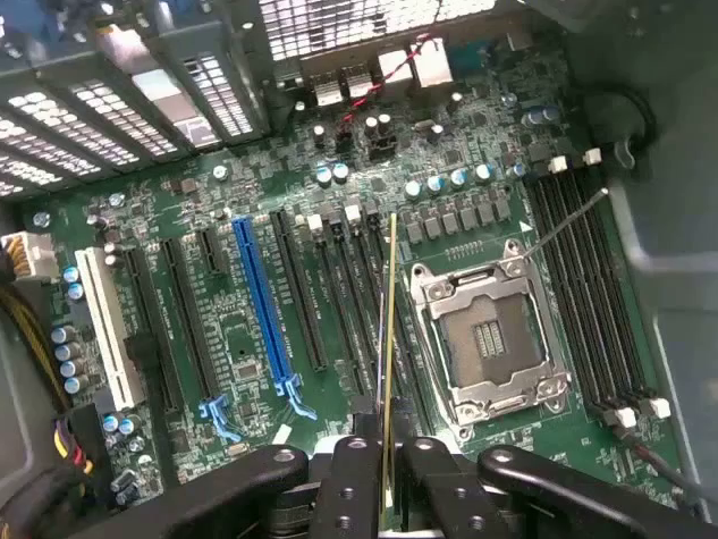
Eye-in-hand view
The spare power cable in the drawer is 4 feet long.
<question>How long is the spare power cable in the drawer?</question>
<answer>The spare power cable is 4 feet long.</answer>
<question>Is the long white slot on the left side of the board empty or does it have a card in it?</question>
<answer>The long white slot is empty.</answer>
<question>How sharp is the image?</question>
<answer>Slightly soft and grainy.</answer>
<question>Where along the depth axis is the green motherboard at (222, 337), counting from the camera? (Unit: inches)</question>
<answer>Approx. 8.9 inches</answer>
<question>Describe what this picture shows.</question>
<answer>A dark gripper reaches over a green circuit board with slots, a silver processor socket and wiring inside an open computer case.</answer>
